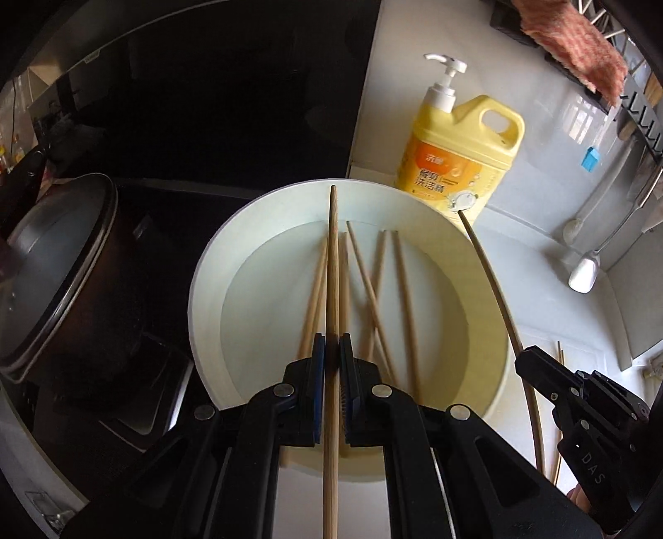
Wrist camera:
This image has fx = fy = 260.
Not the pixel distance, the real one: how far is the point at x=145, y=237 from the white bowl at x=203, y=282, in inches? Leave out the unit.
5.2
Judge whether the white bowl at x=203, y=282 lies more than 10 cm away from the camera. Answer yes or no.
Yes
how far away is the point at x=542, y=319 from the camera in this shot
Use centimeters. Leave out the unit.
30.2
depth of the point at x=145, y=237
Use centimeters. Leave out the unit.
23.9
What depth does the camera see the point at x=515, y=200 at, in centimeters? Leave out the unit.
35.6
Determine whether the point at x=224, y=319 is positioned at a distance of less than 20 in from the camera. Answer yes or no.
Yes
